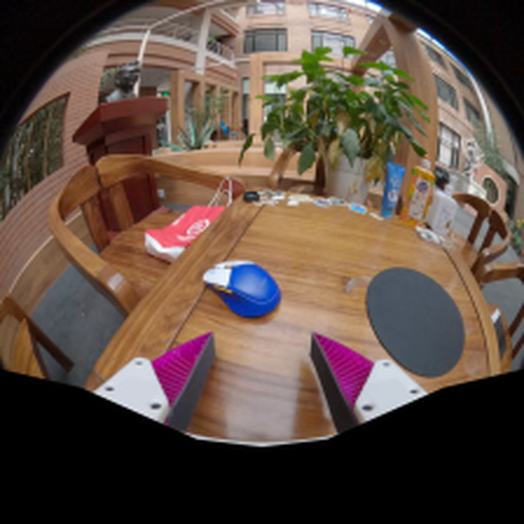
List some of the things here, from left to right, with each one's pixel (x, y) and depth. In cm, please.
wooden chair: [125, 272], 54.6 cm
red and white bag: [169, 242], 57.2 cm
blue computer mouse: [251, 291], 23.3 cm
white plant pot: [347, 181], 85.7 cm
blue tube: [394, 171], 42.2 cm
black round mouse pad: [415, 319], 22.5 cm
orange bottle: [422, 181], 39.2 cm

